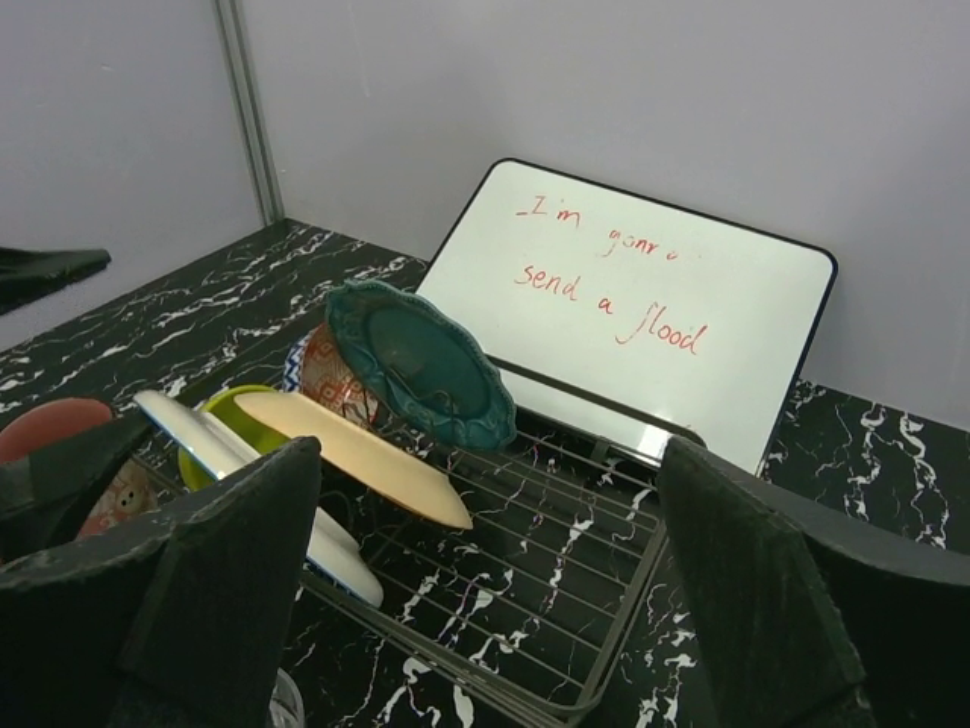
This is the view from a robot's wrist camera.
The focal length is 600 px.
(1) which way does the teal plate at (426, 367) need to move to get to the white plate at (214, 446)? left or right?
Solution: Left
(2) If the white plate at (214, 446) were pushed to the teal plate at (426, 367), would it move closer to the viewer or farther from the viewer?
Solution: Farther
